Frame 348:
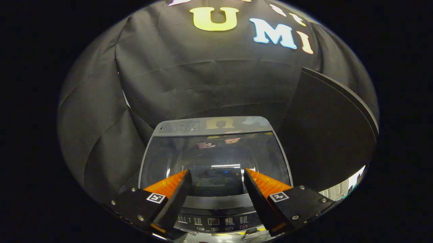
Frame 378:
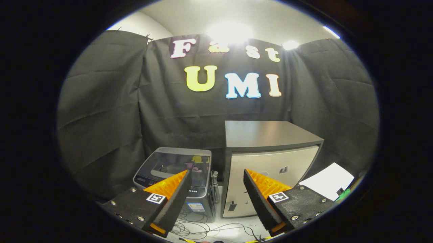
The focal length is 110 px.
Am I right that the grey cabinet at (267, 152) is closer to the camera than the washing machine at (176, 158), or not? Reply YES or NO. YES
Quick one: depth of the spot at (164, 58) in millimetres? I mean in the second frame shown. ~811 mm
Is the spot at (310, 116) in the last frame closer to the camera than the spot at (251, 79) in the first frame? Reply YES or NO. NO
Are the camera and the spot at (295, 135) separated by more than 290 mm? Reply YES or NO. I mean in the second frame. YES
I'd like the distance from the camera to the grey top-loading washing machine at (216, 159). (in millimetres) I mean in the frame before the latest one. ~261 mm
